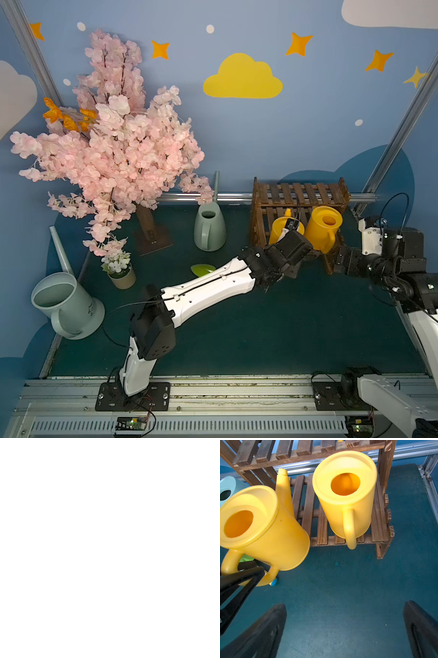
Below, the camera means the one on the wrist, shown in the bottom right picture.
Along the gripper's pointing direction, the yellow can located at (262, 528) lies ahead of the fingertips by 3 in.
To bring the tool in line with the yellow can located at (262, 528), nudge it left.
